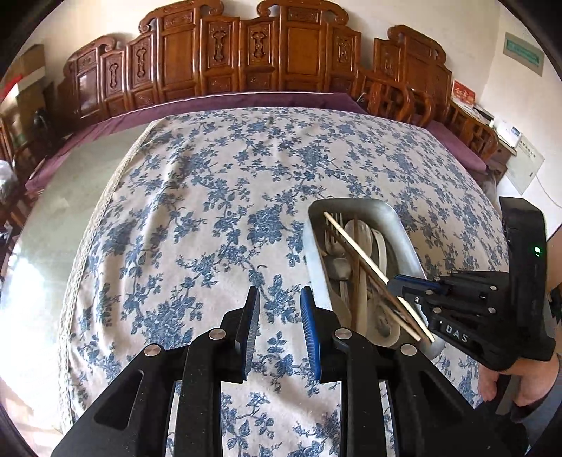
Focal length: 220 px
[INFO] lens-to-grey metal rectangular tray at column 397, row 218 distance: 250 millimetres
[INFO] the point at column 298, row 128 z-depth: 477 millimetres
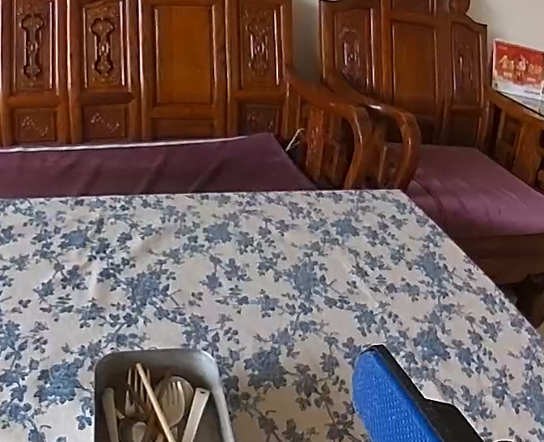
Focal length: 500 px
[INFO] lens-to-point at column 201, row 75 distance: 1488 millimetres
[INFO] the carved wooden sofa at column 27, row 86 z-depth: 1345 millimetres
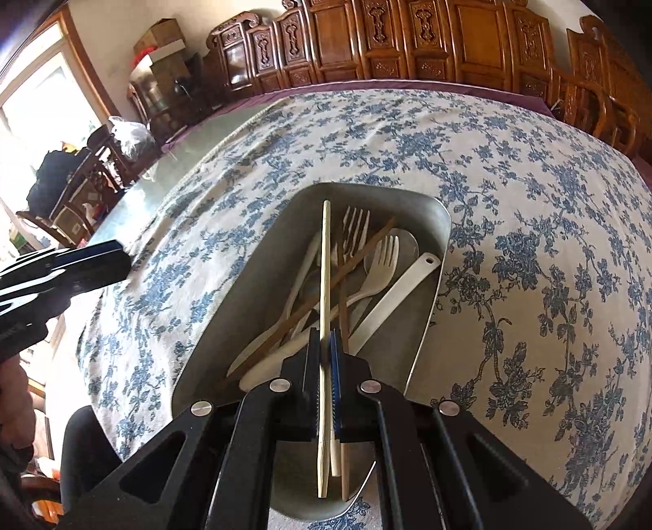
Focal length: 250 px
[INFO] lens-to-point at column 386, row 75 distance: 882 millimetres
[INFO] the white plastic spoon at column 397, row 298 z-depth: 157 millimetres
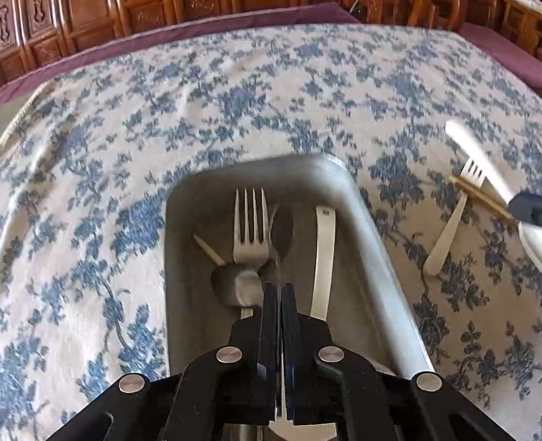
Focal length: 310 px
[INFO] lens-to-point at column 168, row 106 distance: 370 millimetres
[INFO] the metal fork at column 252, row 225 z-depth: 228 millimetres
